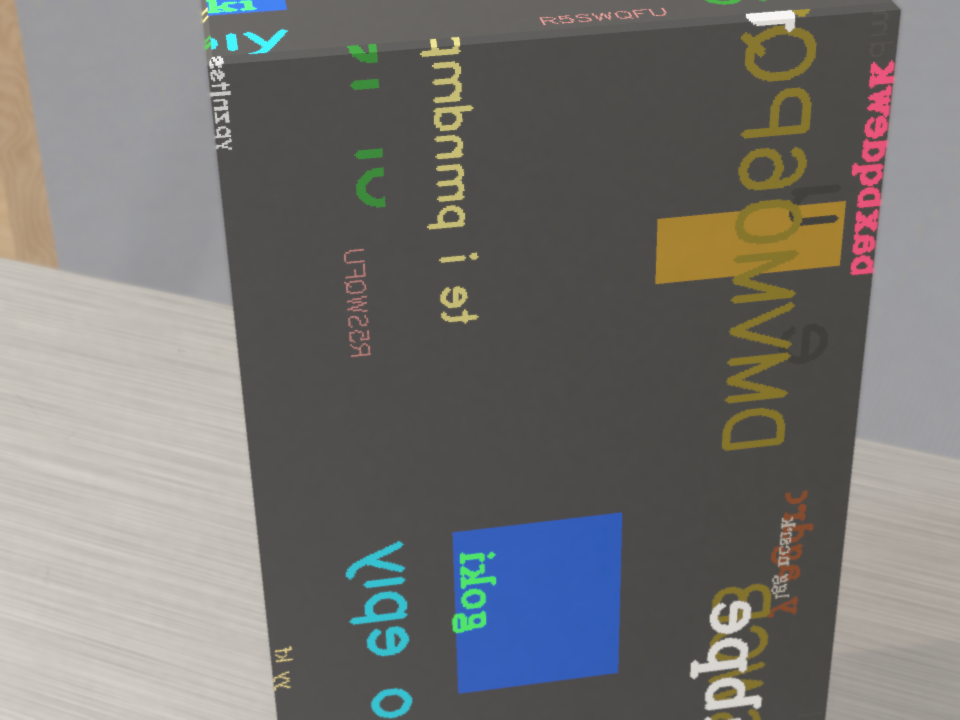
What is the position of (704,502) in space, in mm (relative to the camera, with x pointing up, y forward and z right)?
(-22, 268, 34)

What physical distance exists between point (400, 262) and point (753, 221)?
1.96 inches

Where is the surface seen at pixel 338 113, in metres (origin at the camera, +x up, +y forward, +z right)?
(0.032, 0.226, -0.018)

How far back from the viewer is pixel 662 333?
25.1cm

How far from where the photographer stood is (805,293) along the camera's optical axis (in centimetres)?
25.2

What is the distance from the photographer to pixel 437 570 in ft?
0.87

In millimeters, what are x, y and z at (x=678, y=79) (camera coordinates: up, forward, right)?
(37, 232, 26)

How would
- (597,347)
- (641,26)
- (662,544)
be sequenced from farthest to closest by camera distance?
1. (662,544)
2. (597,347)
3. (641,26)

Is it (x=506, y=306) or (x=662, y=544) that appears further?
(x=662, y=544)

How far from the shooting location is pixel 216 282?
237.3 centimetres

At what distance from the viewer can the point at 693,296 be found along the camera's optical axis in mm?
249

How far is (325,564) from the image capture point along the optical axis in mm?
262

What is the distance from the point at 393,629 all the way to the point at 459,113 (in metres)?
0.09

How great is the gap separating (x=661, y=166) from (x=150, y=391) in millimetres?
267

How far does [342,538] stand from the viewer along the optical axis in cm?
26.0

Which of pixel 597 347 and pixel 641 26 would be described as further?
pixel 597 347

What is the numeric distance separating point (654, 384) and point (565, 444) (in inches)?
0.62

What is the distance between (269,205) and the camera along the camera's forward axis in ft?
0.76

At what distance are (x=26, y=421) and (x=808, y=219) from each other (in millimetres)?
278

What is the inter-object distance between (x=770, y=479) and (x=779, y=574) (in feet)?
0.06

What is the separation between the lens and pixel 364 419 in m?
0.25

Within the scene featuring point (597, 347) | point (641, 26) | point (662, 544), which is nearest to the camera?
point (641, 26)

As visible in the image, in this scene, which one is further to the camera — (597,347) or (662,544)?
(662,544)
